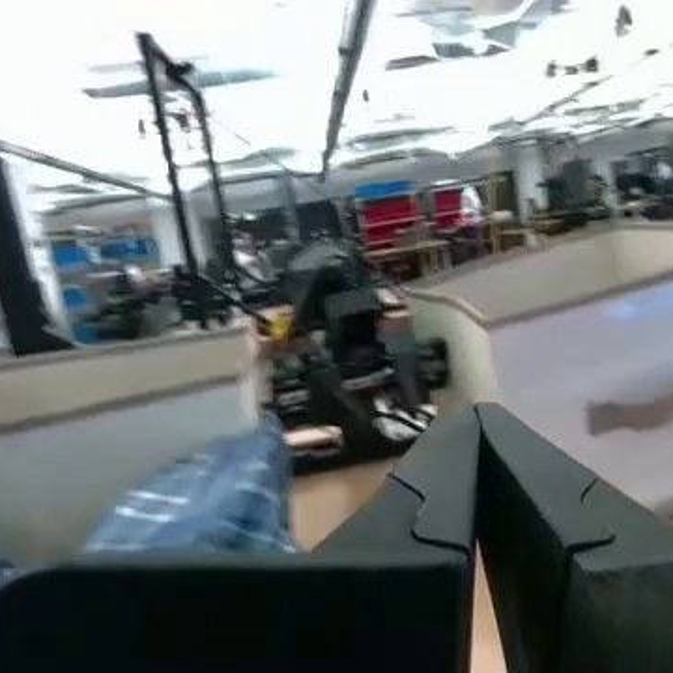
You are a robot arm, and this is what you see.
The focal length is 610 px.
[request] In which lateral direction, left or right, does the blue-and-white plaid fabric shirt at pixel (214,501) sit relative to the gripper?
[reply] left
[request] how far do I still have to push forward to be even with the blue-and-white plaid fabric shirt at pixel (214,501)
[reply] 17.2 centimeters
